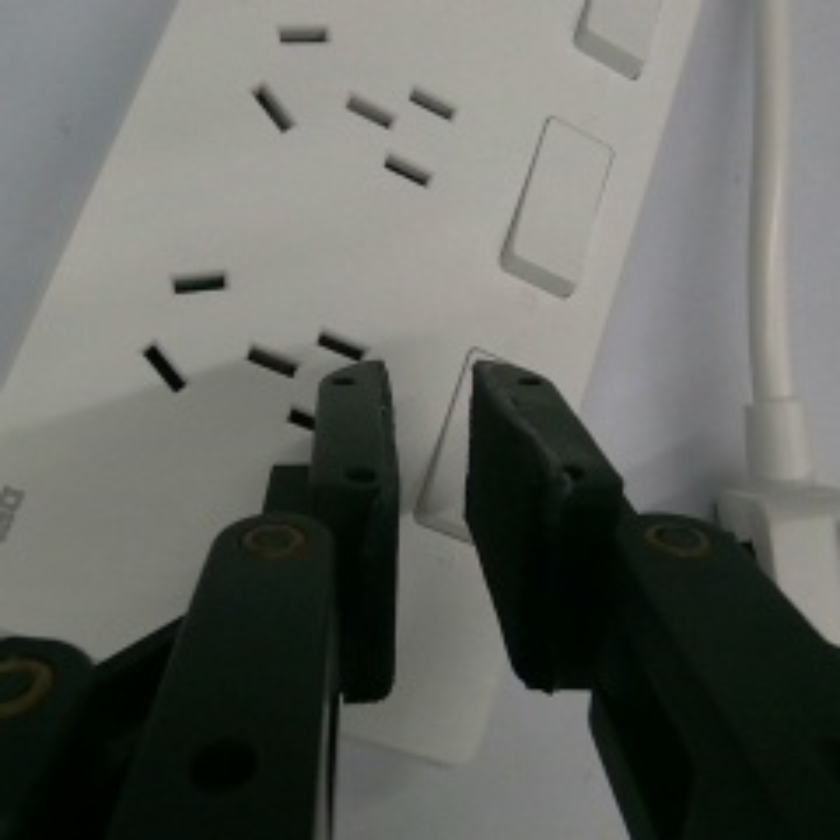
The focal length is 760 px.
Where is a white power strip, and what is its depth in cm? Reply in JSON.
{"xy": [365, 201], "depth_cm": 12.0}
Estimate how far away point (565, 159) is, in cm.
13.0
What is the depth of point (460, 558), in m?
0.109
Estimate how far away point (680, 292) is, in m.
0.161
